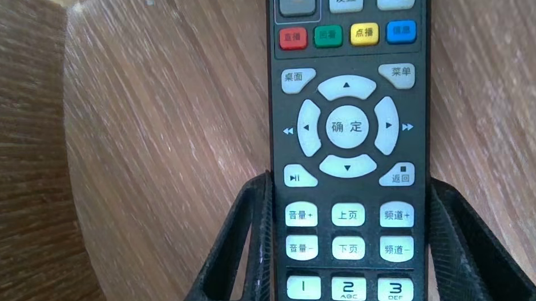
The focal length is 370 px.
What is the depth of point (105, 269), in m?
0.145
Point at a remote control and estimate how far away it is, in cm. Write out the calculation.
Position in the image: (348, 36)
Edge pixels: (274, 194), (424, 194)
Size in the image = 424 − 274 = 150 px
Real size ≈ 4.5 cm
Distance from the camera = focal length × real size / size in the image = 370 × 4.5 / 150 = 11.1 cm
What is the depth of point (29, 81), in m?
0.121
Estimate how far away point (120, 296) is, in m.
0.147
